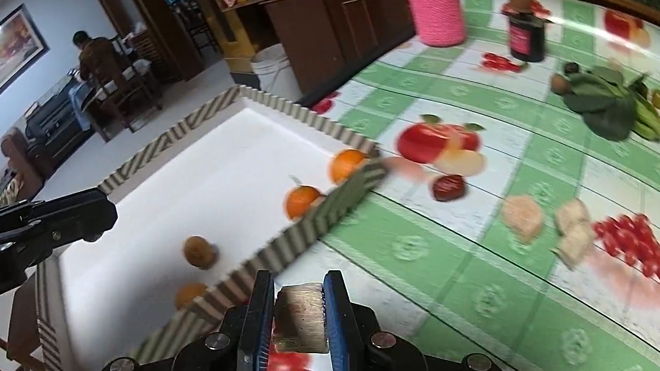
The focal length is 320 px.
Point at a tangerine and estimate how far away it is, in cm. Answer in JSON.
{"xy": [347, 160], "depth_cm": 24.0}
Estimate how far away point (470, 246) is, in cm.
18.8
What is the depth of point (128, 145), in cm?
269.5
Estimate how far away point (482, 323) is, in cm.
15.0
